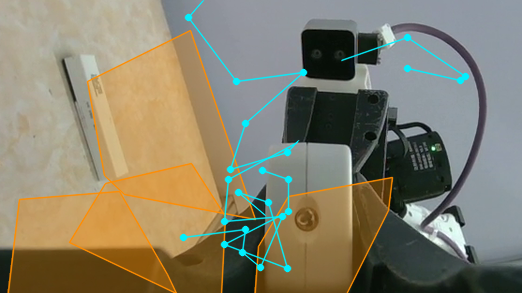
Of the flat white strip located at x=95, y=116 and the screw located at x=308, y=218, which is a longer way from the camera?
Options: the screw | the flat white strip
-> the flat white strip
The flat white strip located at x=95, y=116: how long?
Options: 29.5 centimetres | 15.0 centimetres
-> 15.0 centimetres
